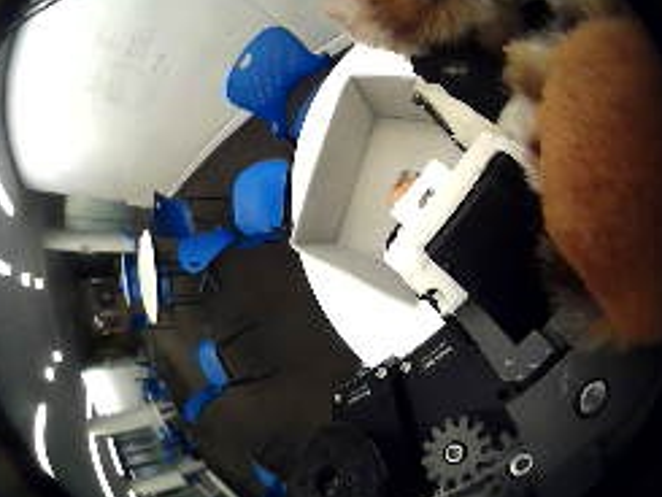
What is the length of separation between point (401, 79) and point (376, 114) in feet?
0.502

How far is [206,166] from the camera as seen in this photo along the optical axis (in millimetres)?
2326

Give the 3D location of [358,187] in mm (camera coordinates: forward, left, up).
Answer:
(443, -62, 136)

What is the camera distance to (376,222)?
422 millimetres

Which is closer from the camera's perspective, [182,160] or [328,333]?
[328,333]

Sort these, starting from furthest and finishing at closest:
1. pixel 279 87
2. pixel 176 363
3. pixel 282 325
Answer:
pixel 176 363 > pixel 282 325 > pixel 279 87

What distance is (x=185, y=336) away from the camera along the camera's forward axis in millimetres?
2823

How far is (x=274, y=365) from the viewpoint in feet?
5.750

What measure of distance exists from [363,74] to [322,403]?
204.0 cm

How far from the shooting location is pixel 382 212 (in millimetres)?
415

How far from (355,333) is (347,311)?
2.17 inches

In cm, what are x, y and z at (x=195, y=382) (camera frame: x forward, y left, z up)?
(273.9, 226.4, -237.6)

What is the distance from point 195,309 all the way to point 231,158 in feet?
6.987

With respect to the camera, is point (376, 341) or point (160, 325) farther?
point (160, 325)

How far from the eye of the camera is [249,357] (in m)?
1.930

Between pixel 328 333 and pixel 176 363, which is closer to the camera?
pixel 328 333

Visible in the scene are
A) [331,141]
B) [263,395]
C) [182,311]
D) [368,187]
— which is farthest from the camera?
[182,311]

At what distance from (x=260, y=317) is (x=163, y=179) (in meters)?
2.687

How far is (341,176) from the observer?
15.31 inches

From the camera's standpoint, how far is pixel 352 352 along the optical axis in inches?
54.27

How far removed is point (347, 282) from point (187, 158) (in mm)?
2944

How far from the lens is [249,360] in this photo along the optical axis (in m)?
1.929

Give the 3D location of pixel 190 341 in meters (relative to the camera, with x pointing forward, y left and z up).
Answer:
(2.705, 2.200, -1.551)
